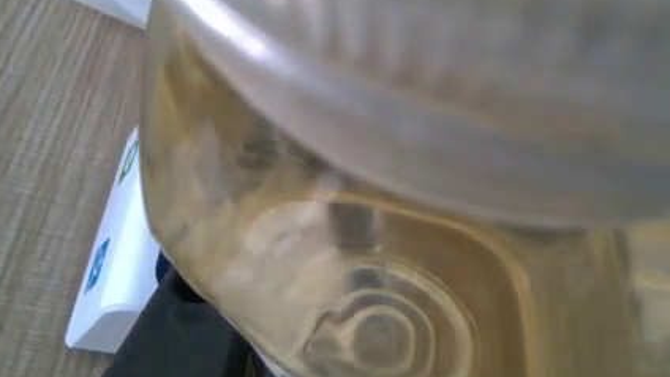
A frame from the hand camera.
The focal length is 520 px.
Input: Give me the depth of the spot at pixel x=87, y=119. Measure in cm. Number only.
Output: 22.1
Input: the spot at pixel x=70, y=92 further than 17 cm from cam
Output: Yes
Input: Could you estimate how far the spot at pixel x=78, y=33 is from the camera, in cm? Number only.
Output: 23.8
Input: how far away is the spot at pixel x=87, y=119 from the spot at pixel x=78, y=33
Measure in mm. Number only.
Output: 46
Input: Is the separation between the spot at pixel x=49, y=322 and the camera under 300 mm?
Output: Yes
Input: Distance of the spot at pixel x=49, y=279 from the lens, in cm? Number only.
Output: 18.6
